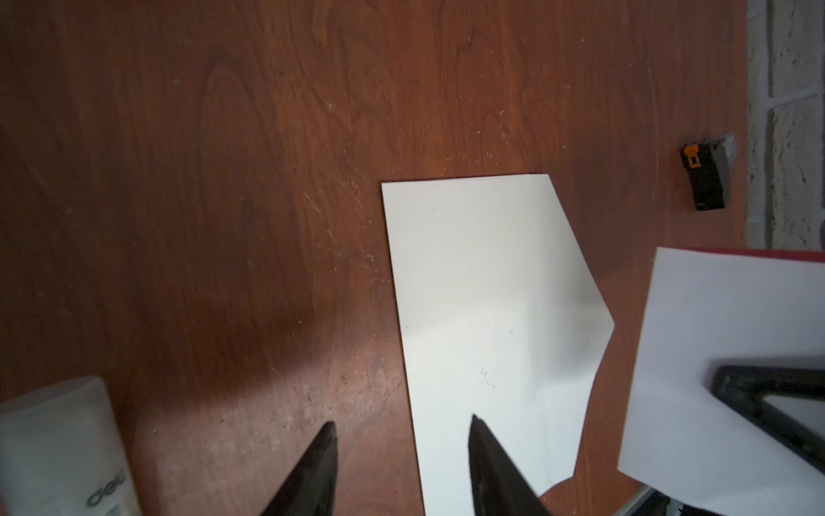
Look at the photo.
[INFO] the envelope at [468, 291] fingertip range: 10.4 cm.
